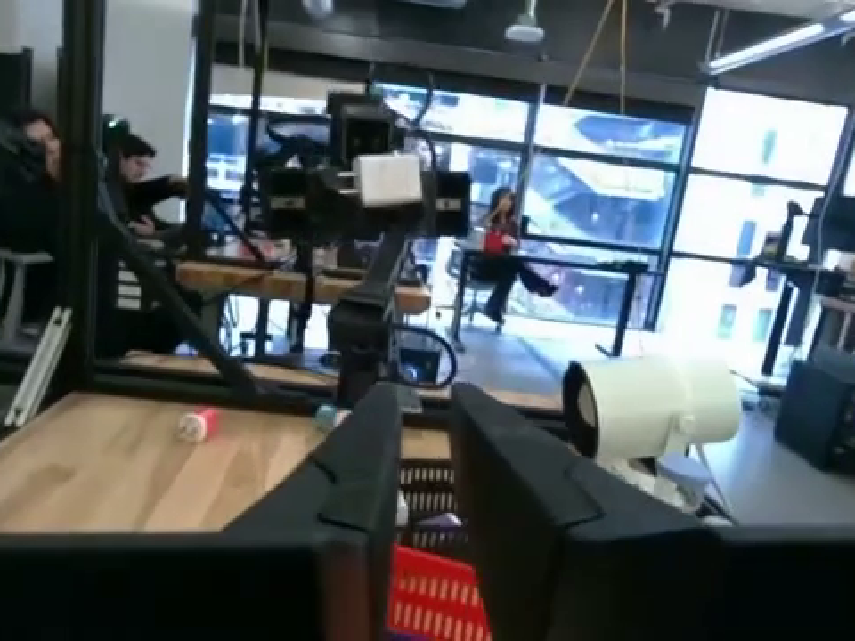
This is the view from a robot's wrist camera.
the move, not forward, that aims the claw at the white adapter at x=389, y=171? [centimeters] Number only. Count right and up as positive.

(-0.4, 0.3)

How far forward along the gripper's pointing direction does the white adapter at x=389, y=171 sit relative to the gripper's fingertips? [centimeters] Number only.

35.4

